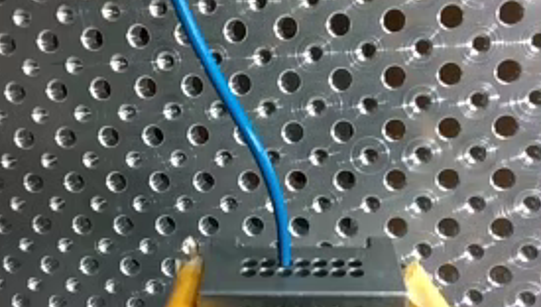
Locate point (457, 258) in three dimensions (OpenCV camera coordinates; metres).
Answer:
(0.075, 0.042, 0.234)

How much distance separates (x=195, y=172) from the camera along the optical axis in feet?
0.825

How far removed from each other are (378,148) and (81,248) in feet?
0.471

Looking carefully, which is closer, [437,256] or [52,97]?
[437,256]

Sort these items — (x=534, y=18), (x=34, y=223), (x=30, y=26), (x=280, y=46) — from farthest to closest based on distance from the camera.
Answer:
(x=34, y=223) → (x=30, y=26) → (x=280, y=46) → (x=534, y=18)

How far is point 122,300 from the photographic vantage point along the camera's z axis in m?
0.276

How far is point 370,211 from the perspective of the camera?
9.38 inches

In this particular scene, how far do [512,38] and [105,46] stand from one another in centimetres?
15.7

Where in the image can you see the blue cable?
[240,122]

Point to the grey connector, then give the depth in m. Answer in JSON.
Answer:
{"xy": [300, 280], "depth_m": 0.128}

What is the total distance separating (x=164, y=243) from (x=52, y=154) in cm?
6.2

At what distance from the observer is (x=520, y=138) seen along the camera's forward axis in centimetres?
21.8

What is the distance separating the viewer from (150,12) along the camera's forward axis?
24.0 centimetres

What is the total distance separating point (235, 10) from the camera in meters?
0.232

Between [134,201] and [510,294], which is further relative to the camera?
[134,201]

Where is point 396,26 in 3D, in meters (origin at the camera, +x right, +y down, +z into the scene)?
(0.046, -0.047, 0.221)

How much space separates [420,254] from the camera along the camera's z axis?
23.8 centimetres

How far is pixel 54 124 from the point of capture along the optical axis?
26.2cm

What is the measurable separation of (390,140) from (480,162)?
0.115 ft
